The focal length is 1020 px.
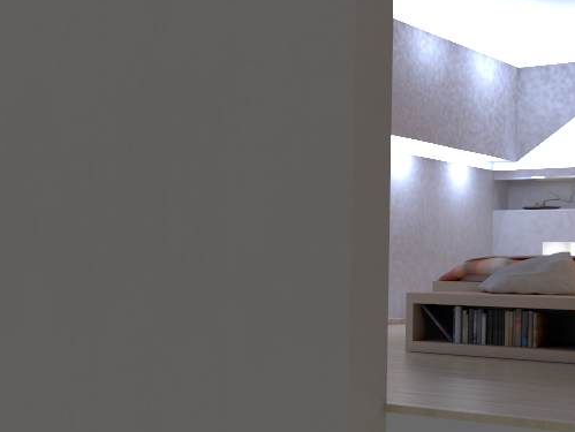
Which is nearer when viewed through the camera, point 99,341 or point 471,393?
point 471,393

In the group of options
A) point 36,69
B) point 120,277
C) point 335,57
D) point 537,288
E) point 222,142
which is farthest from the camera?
point 537,288

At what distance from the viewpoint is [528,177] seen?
28.9 ft

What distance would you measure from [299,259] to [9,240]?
4.73ft

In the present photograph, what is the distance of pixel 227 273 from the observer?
134 inches

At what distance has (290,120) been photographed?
3275mm

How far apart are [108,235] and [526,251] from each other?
571 centimetres

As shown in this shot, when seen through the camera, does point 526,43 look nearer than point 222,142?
No

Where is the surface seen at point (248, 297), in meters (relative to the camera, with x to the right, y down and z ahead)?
(-0.13, 0.27, 3.35)

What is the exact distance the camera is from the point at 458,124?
26.4 feet

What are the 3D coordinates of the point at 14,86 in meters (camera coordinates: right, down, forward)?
(-1.08, -0.51, 4.14)

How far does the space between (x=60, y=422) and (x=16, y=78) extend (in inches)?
53.5

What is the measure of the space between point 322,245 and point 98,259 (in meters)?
1.01

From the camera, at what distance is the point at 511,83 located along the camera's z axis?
346 inches

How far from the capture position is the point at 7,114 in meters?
4.16

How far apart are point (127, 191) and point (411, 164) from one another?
14.7 feet

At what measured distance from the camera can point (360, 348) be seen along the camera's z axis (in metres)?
3.14

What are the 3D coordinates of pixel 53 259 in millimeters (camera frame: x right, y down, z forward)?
(-890, 168, 3953)

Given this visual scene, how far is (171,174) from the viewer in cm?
359

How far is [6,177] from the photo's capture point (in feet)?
13.6

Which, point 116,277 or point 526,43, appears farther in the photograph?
point 526,43

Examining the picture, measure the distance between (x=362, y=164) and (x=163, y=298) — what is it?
0.91 meters

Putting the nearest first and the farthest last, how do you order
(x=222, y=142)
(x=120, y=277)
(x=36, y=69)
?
(x=222, y=142) < (x=120, y=277) < (x=36, y=69)
